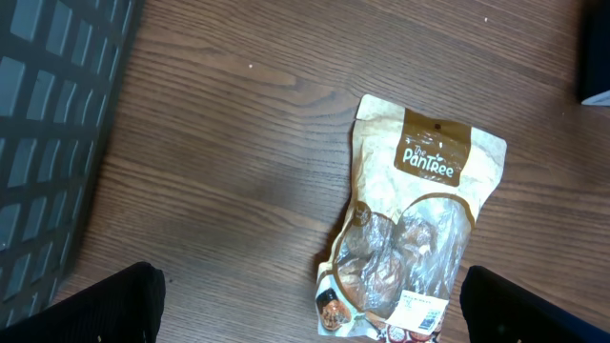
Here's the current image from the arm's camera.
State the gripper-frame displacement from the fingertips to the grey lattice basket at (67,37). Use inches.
5.3 inches to the left / 2.5 inches up / 4.6 inches forward
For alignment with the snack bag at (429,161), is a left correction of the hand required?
Nope
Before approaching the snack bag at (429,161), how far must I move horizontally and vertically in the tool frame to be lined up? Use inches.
4.6 inches to the right / 1.8 inches down
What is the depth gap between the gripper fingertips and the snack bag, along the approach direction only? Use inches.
7.6 inches
